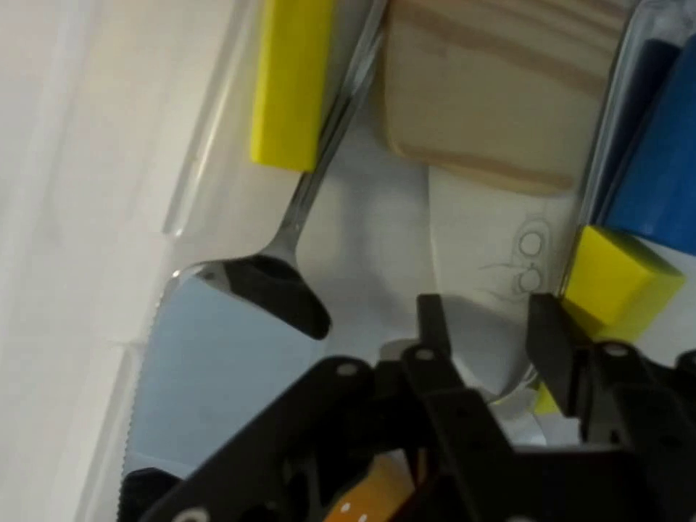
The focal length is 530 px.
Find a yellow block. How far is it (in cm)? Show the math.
Location: (625, 281)
Endpoints: (575, 257), (652, 317)
Apparent size = sqrt((652 - 575)**2 + (317 - 257)**2) = 98 px
True size ~ 2.9 cm
Distance = focal length * true size / apparent size = 530 * 2.9 / 98 = 15.7 cm
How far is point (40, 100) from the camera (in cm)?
14.7
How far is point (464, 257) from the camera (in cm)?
17.6
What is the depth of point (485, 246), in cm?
17.4
